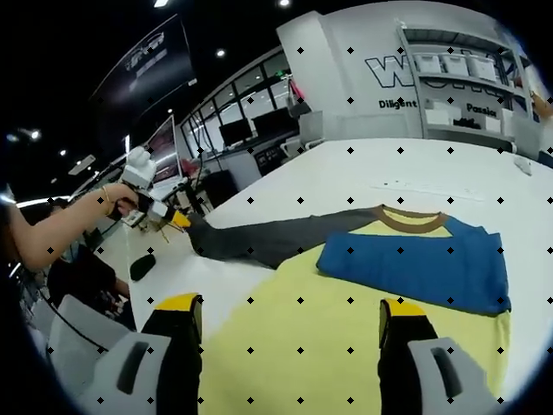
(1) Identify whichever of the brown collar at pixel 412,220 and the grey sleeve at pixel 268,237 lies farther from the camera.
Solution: The grey sleeve
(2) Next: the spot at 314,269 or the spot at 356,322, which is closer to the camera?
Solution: The spot at 356,322
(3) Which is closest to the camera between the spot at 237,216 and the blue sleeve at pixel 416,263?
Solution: The blue sleeve at pixel 416,263
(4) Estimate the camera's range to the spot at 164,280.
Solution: Around 33.0 centimeters
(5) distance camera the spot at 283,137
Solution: Around 238.2 centimeters
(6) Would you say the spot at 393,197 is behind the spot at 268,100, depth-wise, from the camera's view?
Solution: Nope
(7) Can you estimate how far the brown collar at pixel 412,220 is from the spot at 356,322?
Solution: Around 20.2 centimeters
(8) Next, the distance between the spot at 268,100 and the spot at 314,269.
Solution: Around 393.7 centimeters
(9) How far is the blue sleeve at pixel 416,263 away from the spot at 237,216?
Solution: Around 41.9 centimeters
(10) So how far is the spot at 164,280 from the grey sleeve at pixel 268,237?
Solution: Around 25.6 centimeters
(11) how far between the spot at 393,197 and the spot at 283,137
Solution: Around 225.0 centimeters
